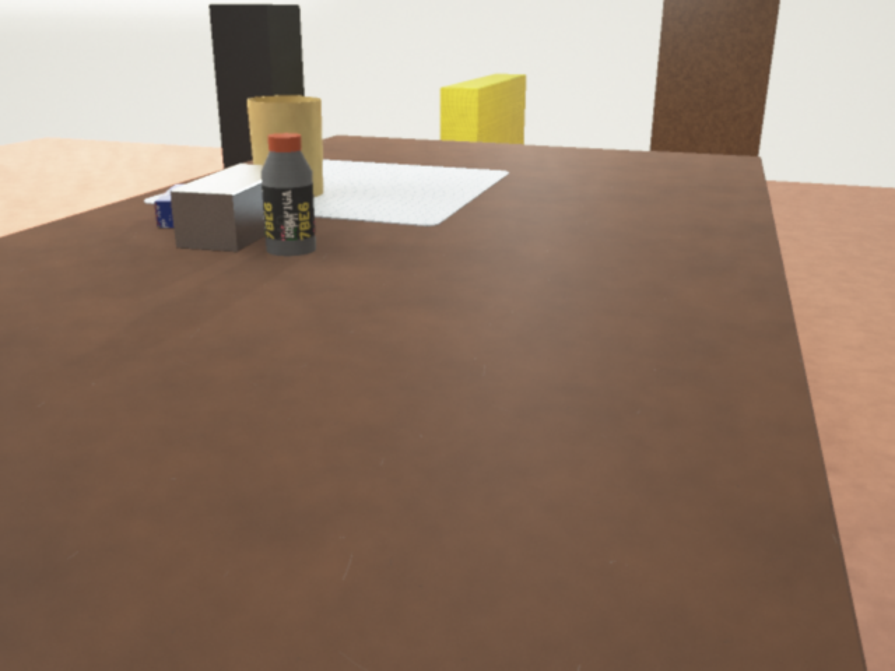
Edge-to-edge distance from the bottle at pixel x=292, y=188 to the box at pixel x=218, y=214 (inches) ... 0.9 in
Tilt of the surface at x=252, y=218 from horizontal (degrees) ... 90 degrees
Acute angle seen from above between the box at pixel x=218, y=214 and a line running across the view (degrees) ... 78 degrees
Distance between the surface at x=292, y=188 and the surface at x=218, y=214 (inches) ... 3.1 in
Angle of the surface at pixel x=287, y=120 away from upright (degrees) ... 1 degree
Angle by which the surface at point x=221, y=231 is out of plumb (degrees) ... 0 degrees
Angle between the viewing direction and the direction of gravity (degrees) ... 69 degrees
